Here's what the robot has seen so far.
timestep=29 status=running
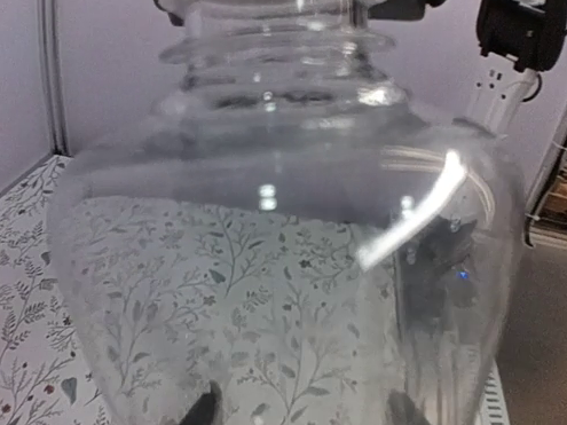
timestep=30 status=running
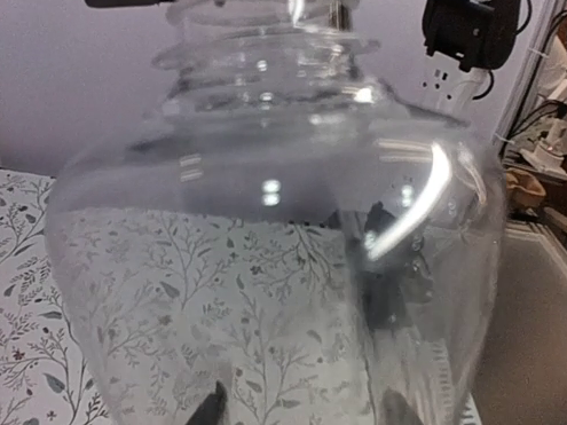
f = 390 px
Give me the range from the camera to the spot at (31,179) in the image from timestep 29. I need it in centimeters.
The camera is 65.3 centimetres from the spot at (31,179) in the image from timestep 29.
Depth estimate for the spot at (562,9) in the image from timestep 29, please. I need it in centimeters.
Approximately 28.7 centimetres.
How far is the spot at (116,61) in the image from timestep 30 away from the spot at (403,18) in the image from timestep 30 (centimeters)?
It comes to 48.5 centimetres.
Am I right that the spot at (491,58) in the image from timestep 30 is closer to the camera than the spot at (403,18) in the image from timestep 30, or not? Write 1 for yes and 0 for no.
1
